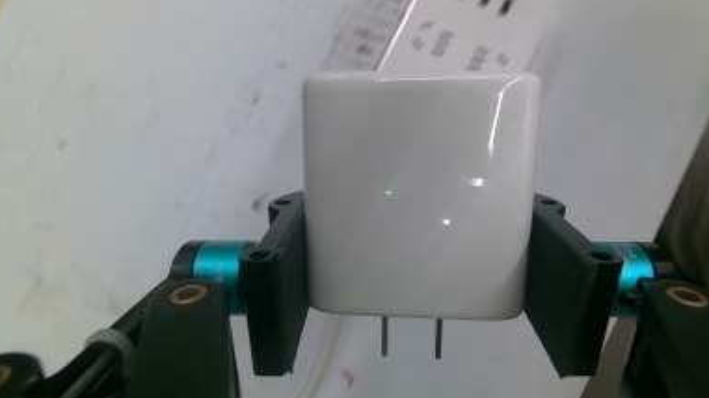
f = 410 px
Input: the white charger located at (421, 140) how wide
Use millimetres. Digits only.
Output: 51
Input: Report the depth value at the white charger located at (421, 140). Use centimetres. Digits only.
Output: 9
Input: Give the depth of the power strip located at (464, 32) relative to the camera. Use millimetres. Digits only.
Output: 261
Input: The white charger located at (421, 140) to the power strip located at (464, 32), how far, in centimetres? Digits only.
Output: 21
